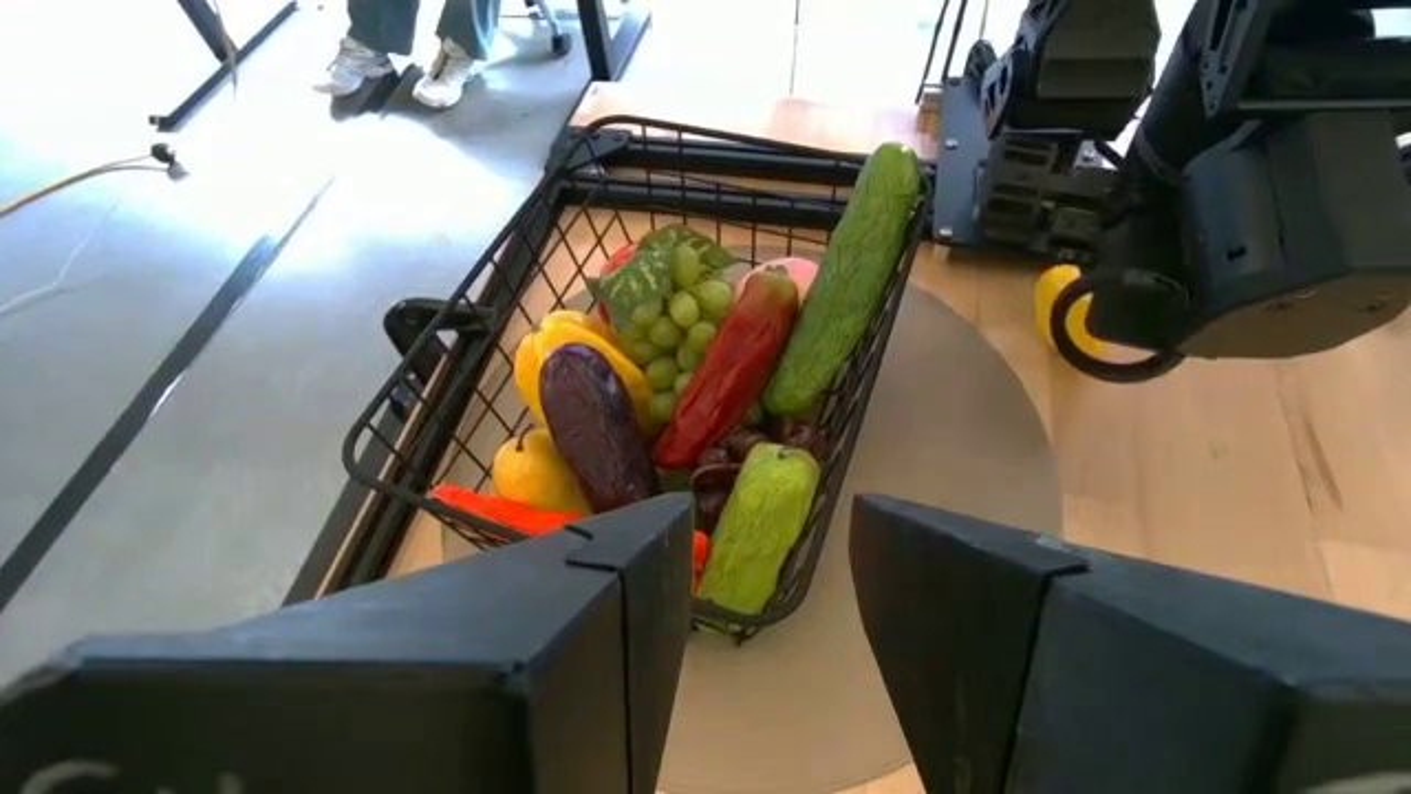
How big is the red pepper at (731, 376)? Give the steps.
True size: about 12.4 cm
Opposite edges: (681, 466), (787, 276)
Apparent size = sqrt((787 - 681)^2 + (466 - 276)^2) = 218 px
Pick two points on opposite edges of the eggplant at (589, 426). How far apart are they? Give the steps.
True size: about 4.1 cm
Opposite edges: (554, 439), (631, 412)
Apparent size = sqrt((631 - 554)^2 + (439 - 412)^2) = 82 px
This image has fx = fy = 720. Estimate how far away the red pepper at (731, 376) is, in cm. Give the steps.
Depth = focal length * true size / apparent size = 720 * 12.4 / 218 = 41.0 cm
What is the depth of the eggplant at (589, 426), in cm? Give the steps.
Depth = focal length * true size / apparent size = 720 * 4.1 / 82 = 36.0 cm
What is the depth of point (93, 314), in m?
1.753
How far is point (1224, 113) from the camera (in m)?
0.240
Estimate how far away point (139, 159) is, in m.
2.146
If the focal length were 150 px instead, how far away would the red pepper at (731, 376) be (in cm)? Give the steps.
Depth = focal length * true size / apparent size = 150 * 12.4 / 218 = 8.5 cm
